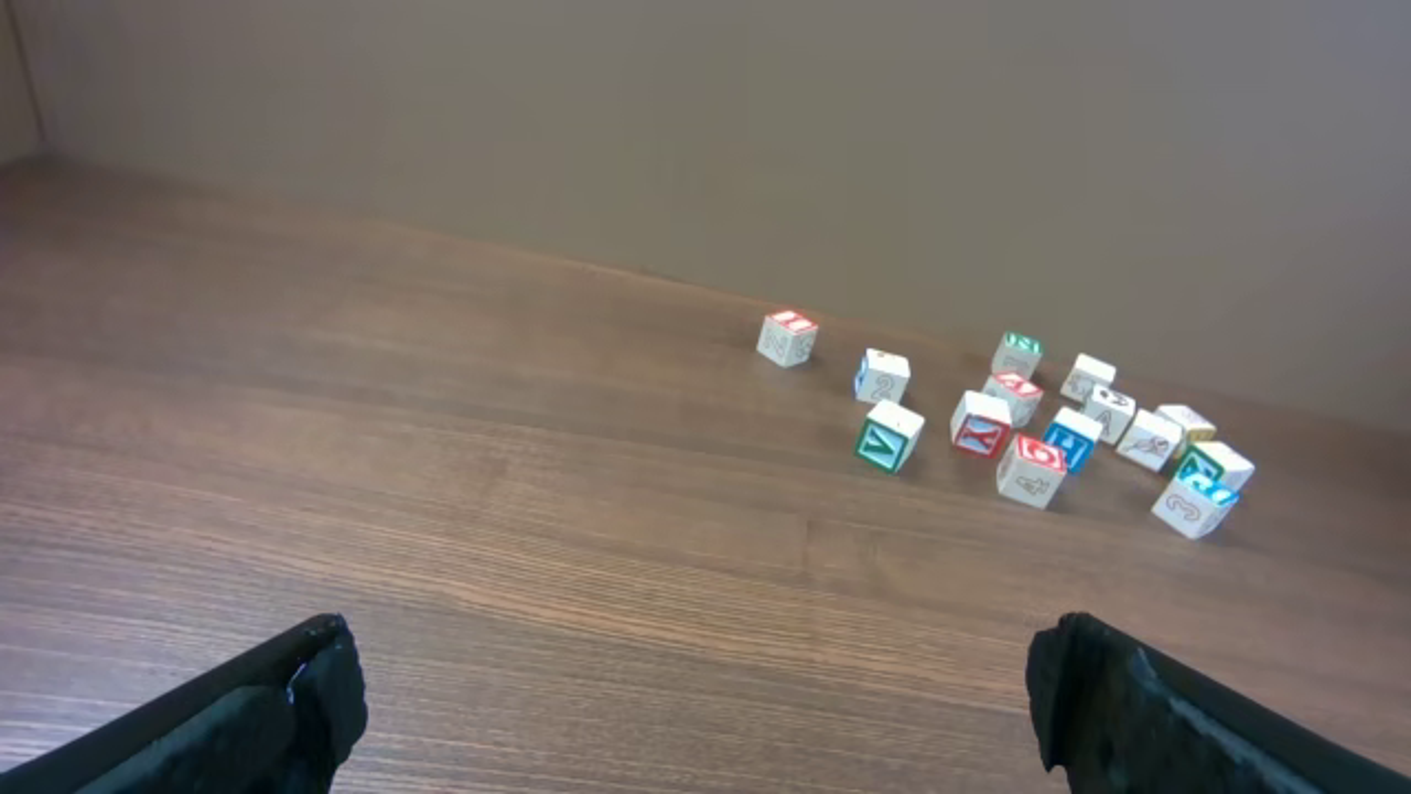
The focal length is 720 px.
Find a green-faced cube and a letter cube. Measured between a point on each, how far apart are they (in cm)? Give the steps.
Green-faced cube: at (1213, 462), depth ≈ 47.9 cm
Letter cube: at (1030, 470), depth ≈ 43.7 cm
Difference across the image ≈ 14.4 cm
Depth difference = 47.9 - 43.7 = 4.2 cm
Distance = √(difference across the image² + depth difference²) = √(14.4² + 4.2²) = 15.0 cm
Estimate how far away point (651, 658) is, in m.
0.296
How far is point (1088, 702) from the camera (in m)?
0.087
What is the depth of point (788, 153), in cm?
56.7
